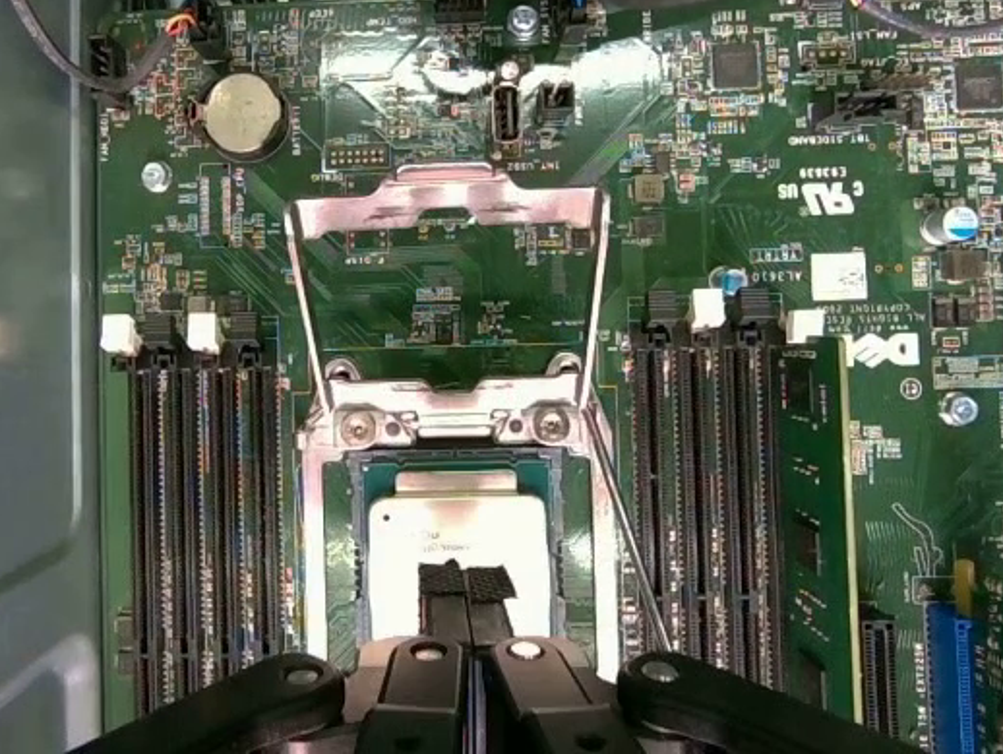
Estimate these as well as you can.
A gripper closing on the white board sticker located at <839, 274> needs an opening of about 0.013m.
